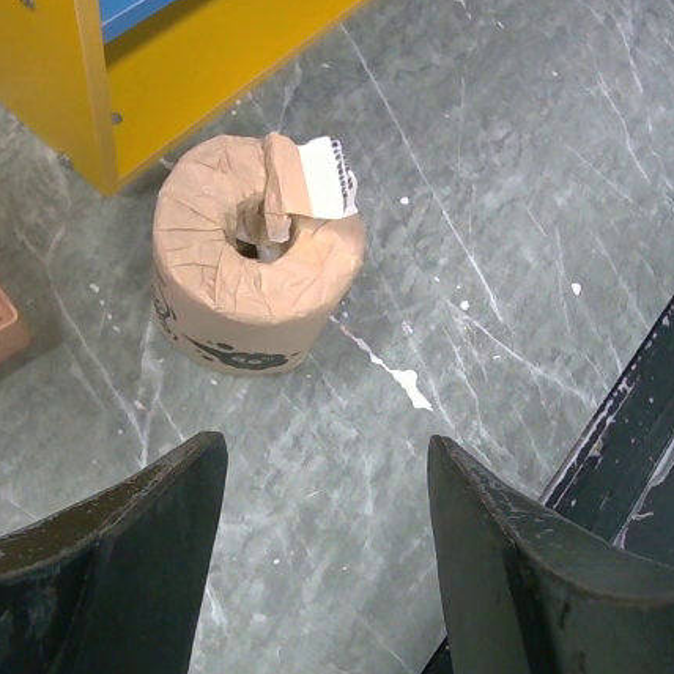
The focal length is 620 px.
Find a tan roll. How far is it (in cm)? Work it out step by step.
Pixel: (248, 317)
Edge pixels: (159, 196), (333, 307)
Apparent span = √((333 - 159)² + (307 - 196)²) = 206 px
True span ≈ 10.3 cm
Depth = focal length × true span / apparent span = 620 × 10.3 / 206 = 31.0 cm
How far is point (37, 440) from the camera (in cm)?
36.6
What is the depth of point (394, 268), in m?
0.465
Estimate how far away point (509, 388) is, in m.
0.466
